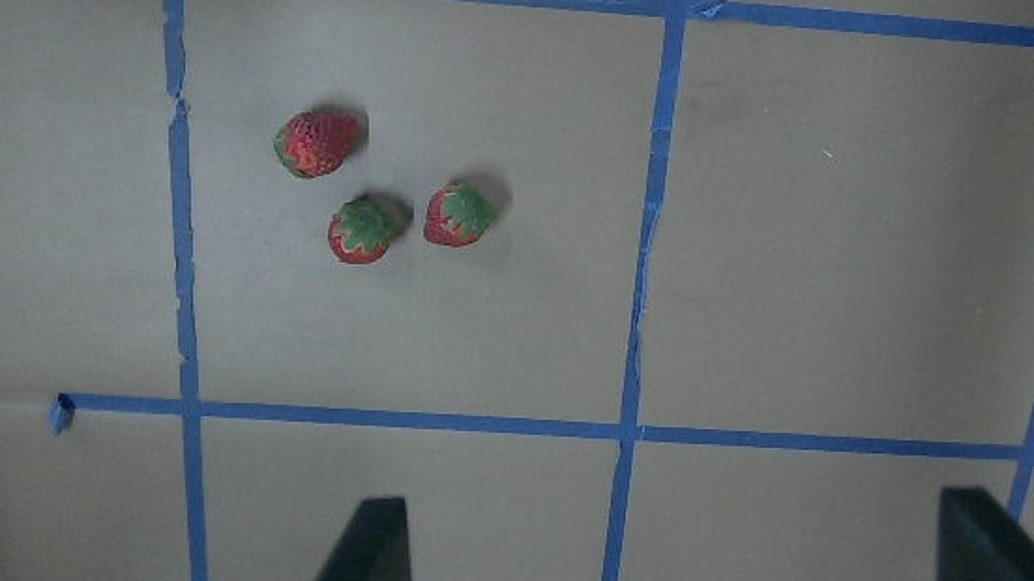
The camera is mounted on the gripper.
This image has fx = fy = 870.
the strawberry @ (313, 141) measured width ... 4 centimetres.
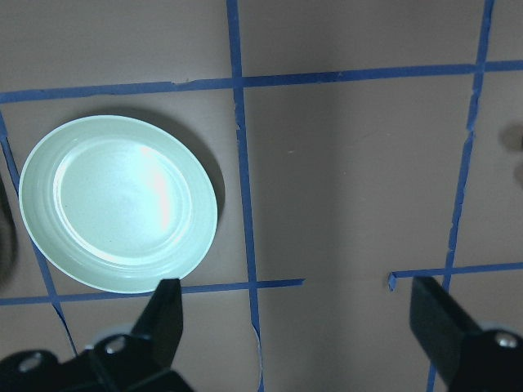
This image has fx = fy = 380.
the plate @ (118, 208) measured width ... 19 centimetres.
